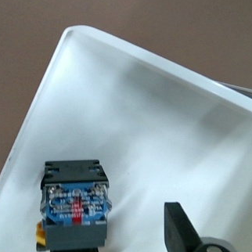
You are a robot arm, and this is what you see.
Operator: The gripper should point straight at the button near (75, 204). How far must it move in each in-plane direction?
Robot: right: 0.1 centimetres and up: 0.8 centimetres
